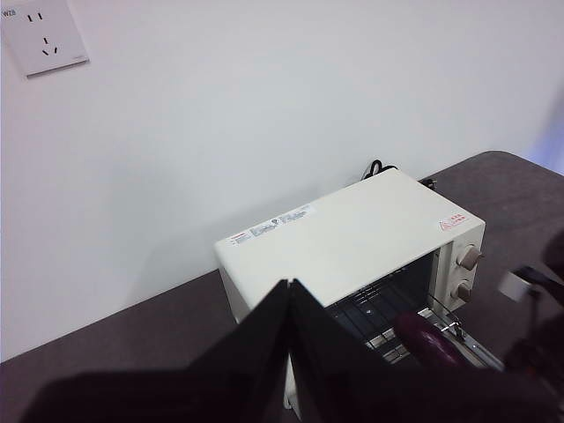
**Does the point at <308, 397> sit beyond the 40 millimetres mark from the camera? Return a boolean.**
true

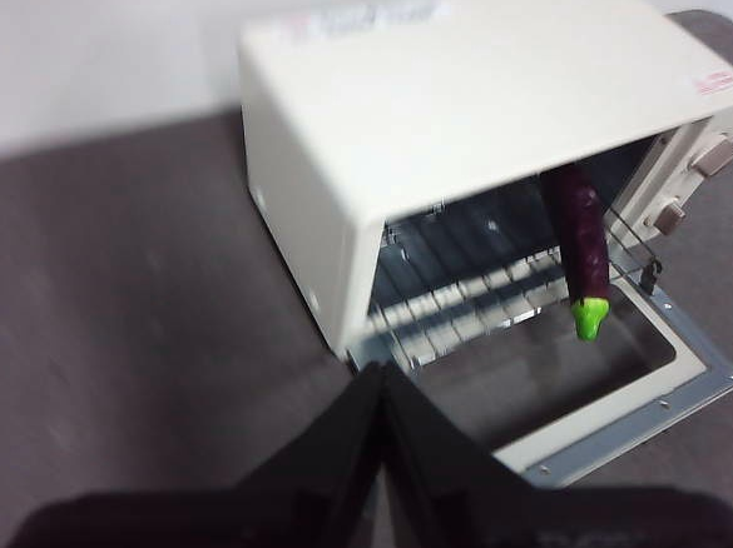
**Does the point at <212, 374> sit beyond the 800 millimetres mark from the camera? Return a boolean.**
false

